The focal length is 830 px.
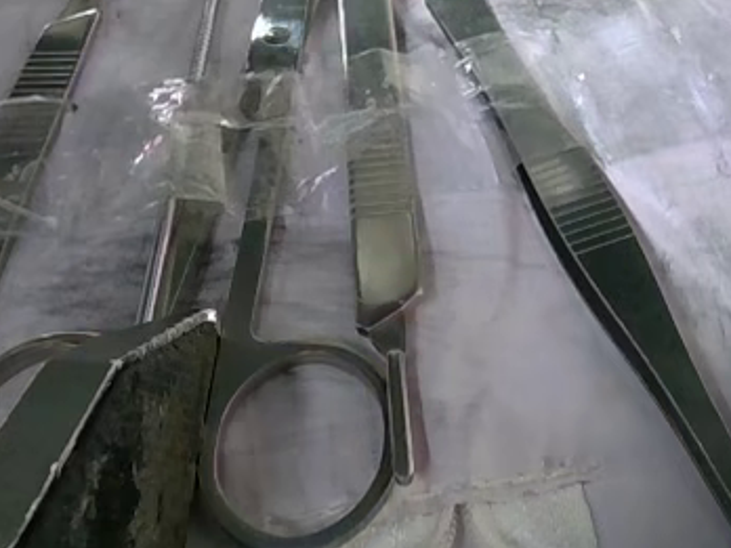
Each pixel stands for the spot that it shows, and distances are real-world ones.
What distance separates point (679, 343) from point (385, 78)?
0.064 meters

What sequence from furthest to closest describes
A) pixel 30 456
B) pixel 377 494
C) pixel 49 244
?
pixel 49 244 → pixel 377 494 → pixel 30 456

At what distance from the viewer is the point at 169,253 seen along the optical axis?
11.5 cm

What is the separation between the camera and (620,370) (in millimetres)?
98

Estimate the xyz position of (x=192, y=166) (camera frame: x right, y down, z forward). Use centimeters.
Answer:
(-2.6, -1.6, 12.5)

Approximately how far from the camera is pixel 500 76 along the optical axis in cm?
13.2

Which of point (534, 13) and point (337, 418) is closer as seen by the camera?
point (337, 418)

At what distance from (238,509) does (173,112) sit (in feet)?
0.223

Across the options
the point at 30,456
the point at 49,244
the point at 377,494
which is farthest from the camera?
the point at 49,244

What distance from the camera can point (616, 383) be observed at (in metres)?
0.097

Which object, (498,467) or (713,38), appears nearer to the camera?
(498,467)

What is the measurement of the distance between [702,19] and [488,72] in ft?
0.125

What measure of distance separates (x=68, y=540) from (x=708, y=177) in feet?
0.302

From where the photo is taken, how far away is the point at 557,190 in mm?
114

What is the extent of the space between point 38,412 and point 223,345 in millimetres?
32

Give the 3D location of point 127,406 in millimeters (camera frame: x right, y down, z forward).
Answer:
(-22, 12, 79)

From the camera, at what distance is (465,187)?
0.386ft

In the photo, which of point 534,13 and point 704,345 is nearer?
point 704,345

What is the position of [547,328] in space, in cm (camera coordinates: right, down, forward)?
(2.3, 0.7, 10.3)

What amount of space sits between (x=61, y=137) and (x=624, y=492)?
0.099 m

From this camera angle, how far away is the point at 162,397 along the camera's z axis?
88 mm

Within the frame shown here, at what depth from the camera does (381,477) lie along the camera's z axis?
93mm

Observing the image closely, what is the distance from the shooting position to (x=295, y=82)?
0.135 meters
